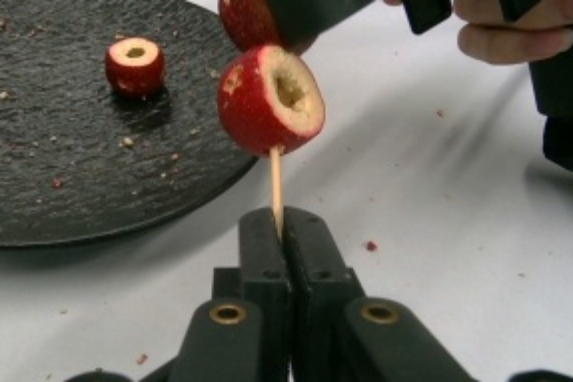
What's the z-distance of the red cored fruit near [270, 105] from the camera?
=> 9.2 cm.
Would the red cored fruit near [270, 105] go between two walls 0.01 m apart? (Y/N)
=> N.
